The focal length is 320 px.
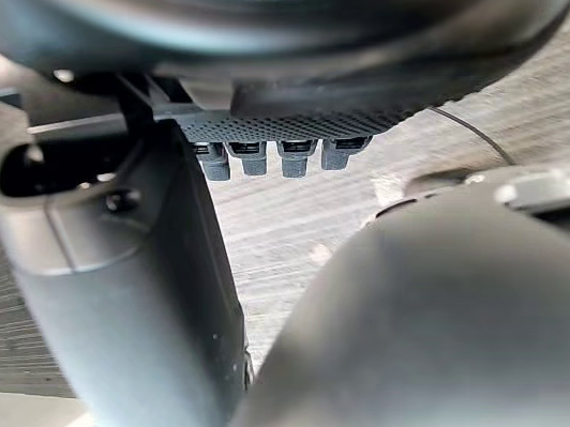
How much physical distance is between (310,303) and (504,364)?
0.044 meters

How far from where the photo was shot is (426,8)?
1.80 inches

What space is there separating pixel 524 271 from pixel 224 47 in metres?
0.088

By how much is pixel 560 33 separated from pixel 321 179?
1.386 ft

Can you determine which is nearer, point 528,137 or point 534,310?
point 534,310

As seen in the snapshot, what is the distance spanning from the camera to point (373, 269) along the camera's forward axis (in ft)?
0.281

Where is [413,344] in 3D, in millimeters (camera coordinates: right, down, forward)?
(28, 29, 70)

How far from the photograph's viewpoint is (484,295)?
80 mm

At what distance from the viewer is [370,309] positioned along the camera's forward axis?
0.077 meters

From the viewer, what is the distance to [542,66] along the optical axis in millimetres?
513

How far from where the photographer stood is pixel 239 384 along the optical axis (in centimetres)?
7.4

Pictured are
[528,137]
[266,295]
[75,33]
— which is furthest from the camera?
[266,295]

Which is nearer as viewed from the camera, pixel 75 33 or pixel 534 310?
pixel 75 33

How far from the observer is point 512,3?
48mm

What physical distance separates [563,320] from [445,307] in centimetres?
2.8

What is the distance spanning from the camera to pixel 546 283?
0.276ft

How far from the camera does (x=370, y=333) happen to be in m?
0.072

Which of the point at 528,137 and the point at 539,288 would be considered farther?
the point at 528,137

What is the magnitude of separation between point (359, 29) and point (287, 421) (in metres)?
0.067

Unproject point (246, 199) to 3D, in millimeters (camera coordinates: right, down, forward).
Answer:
(-89, -32, 747)

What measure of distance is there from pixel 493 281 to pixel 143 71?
0.297ft

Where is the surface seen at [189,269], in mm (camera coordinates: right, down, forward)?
(-18, 11, 60)

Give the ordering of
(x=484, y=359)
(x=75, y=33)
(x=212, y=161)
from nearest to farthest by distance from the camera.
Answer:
(x=75, y=33) < (x=484, y=359) < (x=212, y=161)
